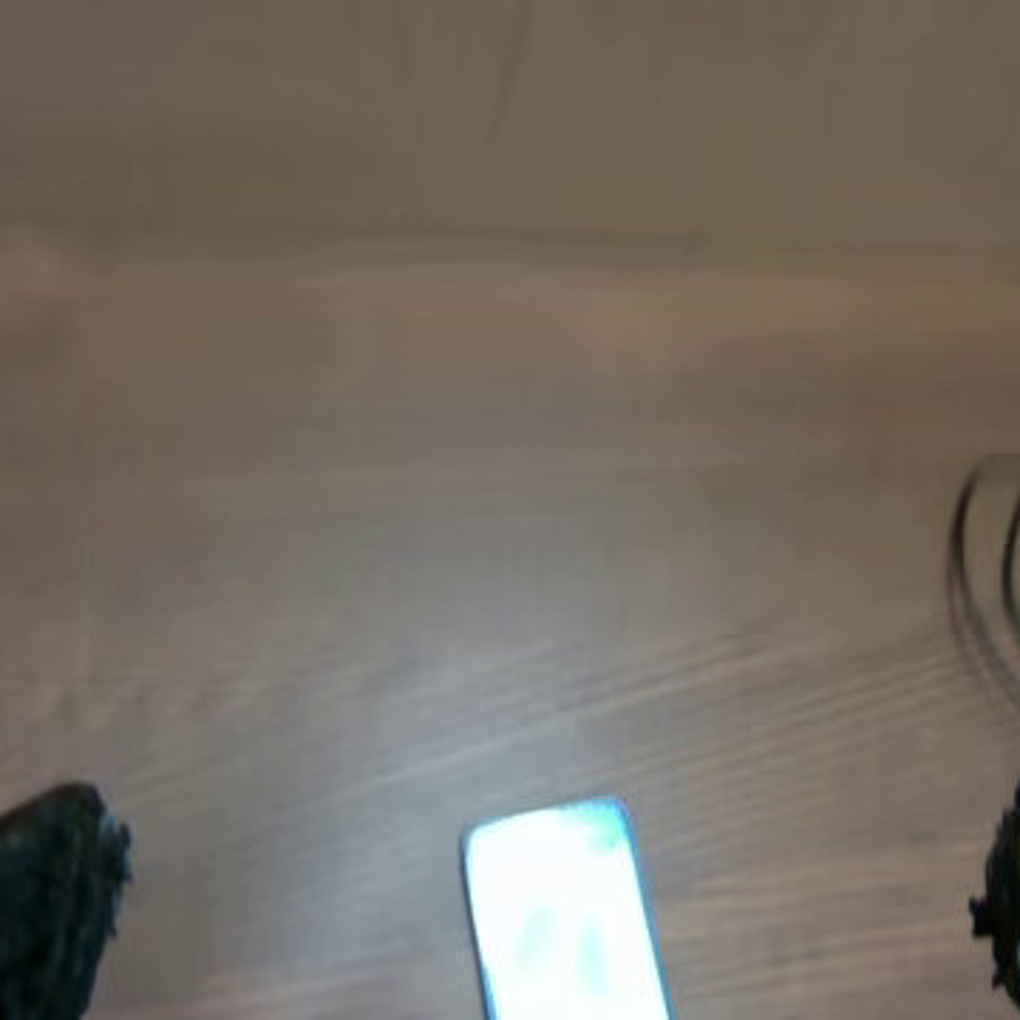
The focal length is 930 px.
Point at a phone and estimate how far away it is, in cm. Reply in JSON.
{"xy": [559, 916], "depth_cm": 39.1}
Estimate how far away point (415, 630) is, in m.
0.439
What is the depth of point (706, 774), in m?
0.444
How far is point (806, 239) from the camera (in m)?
0.612
